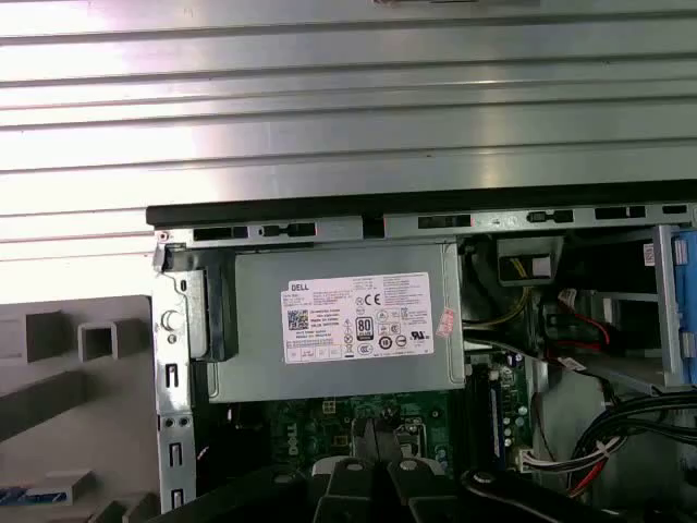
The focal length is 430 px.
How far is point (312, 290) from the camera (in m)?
0.224
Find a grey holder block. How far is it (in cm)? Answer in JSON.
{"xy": [29, 337], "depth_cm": 33.4}
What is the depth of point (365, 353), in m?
0.224
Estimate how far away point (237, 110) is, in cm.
38.3
